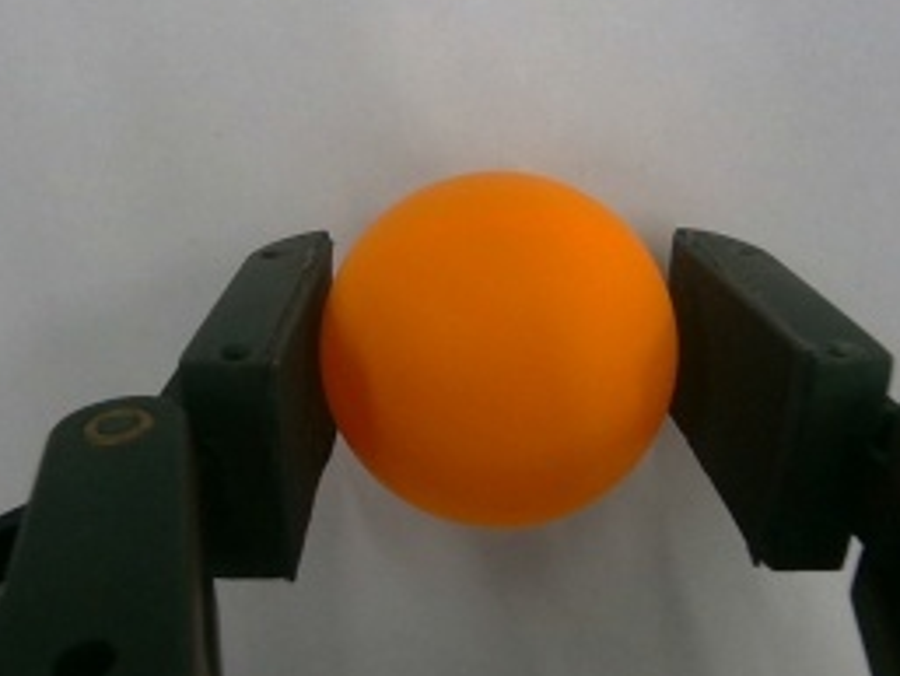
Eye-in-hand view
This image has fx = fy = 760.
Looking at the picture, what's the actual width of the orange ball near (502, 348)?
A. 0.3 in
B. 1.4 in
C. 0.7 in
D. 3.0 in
B.
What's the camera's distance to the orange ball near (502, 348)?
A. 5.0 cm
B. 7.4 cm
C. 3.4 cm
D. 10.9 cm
B.
